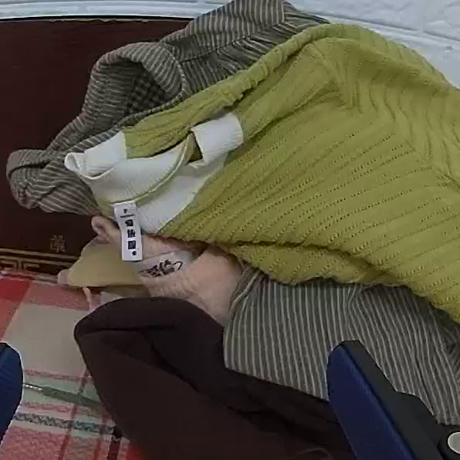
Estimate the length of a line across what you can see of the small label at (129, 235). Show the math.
Physical span ≈ 3.9 cm
Endpoints: (123, 201), (134, 261)
Span in pixels = √((134 − 123)² + (261 − 201)²) = 61 px
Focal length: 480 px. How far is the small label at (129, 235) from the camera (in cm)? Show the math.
Distance = focal length × physical span ÷ span in pixels = 480 × 3.9 ÷ 61 = 30.7 cm
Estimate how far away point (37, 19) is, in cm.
35.6
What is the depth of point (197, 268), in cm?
30.0
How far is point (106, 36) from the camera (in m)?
0.357
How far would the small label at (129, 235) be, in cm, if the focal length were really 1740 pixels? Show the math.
Distance = focal length × physical span ÷ span in pixels = 1740 × 3.9 ÷ 61 = 111.2 cm
